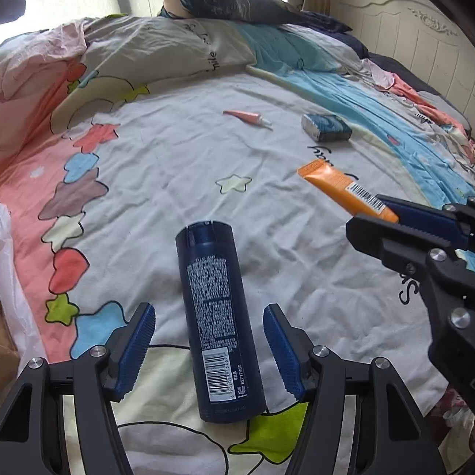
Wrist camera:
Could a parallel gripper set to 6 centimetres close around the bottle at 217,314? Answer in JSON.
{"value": true}
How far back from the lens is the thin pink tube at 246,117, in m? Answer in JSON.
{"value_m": 0.266}
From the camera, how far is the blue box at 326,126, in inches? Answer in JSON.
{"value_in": 9.2}
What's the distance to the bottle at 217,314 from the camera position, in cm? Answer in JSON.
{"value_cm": 12.7}
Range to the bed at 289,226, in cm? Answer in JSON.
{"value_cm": 18.3}
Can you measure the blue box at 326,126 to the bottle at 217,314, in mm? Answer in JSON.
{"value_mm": 271}
